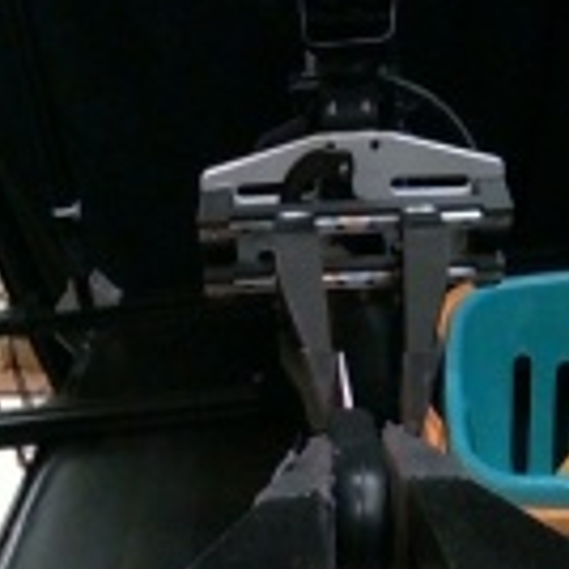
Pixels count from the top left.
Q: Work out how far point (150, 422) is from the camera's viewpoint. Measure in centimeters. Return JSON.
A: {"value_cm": 65.3}
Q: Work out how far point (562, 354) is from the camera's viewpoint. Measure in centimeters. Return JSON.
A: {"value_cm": 52.3}
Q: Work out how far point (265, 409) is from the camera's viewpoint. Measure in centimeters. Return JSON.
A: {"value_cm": 64.8}
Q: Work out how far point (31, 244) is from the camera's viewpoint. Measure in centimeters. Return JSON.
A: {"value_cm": 77.1}
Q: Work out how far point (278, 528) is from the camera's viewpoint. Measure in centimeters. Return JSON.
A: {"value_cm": 10.0}
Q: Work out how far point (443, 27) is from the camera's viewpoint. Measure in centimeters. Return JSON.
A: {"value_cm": 69.9}
